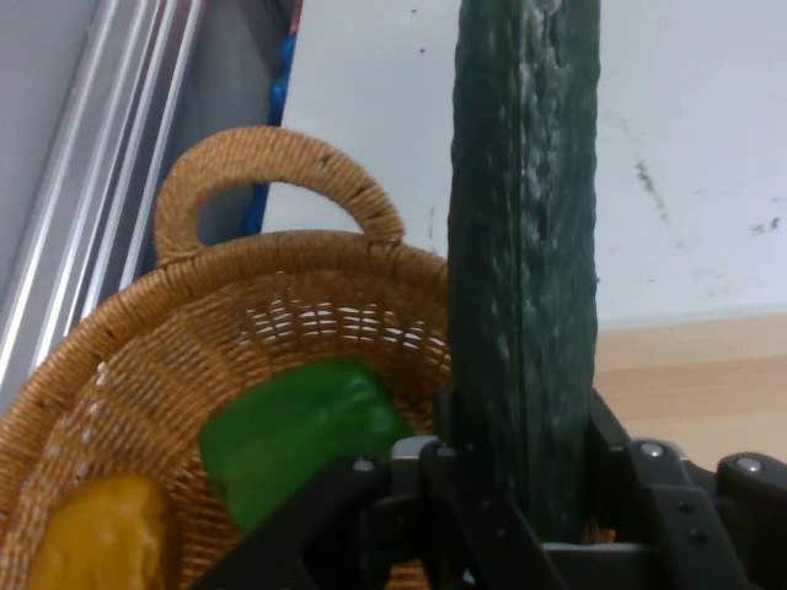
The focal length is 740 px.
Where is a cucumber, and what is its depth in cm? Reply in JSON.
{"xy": [522, 272], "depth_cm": 14.4}
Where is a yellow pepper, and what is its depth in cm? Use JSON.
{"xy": [103, 542], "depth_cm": 29.8}
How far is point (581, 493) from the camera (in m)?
0.152
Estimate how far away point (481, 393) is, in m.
0.149
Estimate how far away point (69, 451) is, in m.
0.327
